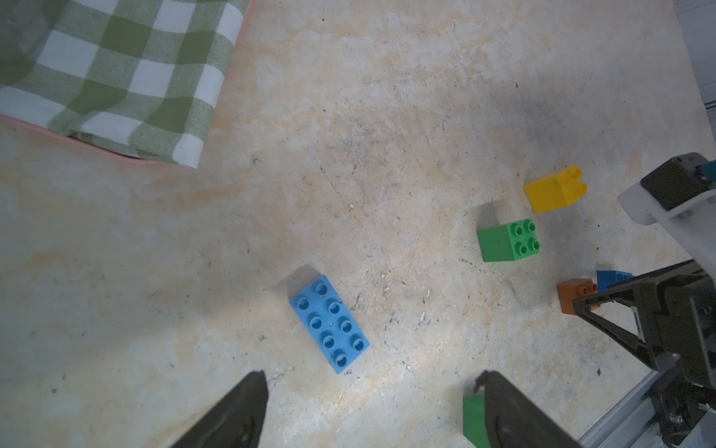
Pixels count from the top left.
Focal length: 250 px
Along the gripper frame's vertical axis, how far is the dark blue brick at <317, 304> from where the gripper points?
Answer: down by 3.7 cm
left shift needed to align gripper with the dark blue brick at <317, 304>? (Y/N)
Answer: Y
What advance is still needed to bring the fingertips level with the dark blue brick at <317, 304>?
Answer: approx. 7.9 cm
